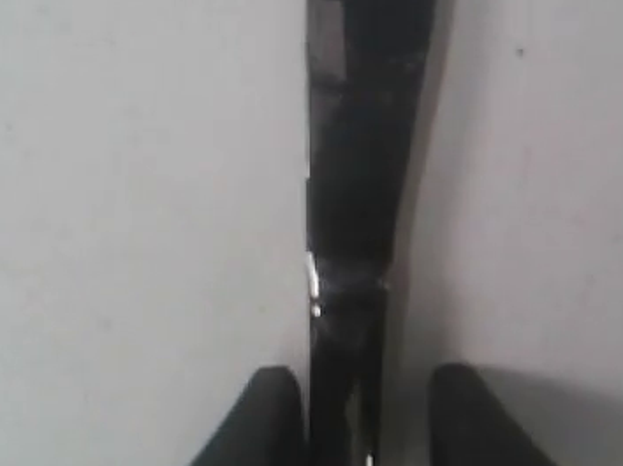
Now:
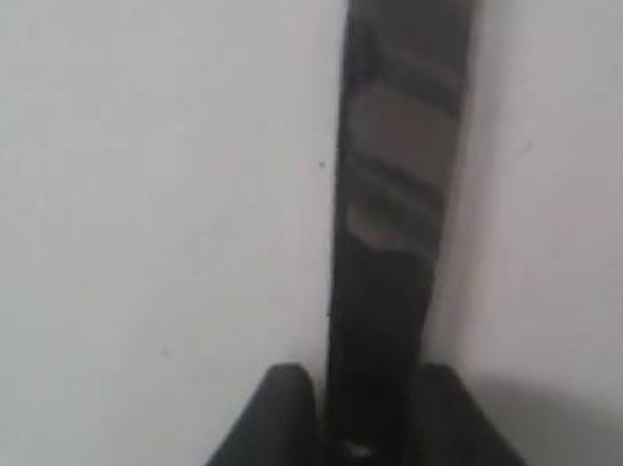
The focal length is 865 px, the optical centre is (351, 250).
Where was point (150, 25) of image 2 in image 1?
out of view
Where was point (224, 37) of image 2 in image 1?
out of view
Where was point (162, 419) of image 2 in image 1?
[299, 178]
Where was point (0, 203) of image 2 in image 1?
out of view
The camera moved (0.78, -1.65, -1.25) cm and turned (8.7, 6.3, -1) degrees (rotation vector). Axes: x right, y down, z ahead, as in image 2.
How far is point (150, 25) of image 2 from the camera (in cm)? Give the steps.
Same point in image 1: out of view, so can't triangulate
Depth ~ 11.5 cm
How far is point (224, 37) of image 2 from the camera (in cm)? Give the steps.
Same point in image 1: out of view, so can't triangulate
Depth ~ 11.5 cm
